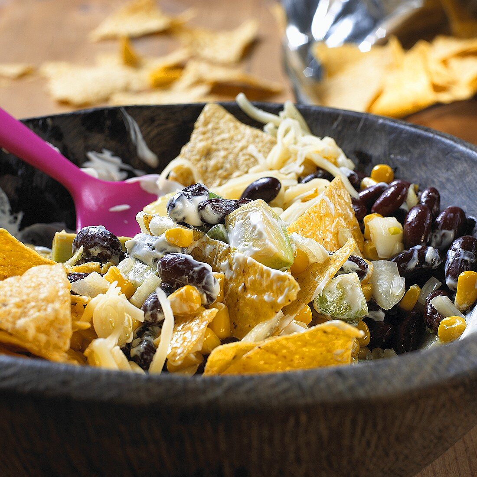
Please determine how far apart the surface at 272,150 and the corn kernel near 186,364 are.

123 mm.

Say the depth of the black bean near 189,275.

213 mm.

need distance the surface at 383,160 to the black bean near 189,275

123 mm.

Say the depth of the surface at 272,150.

310 mm.

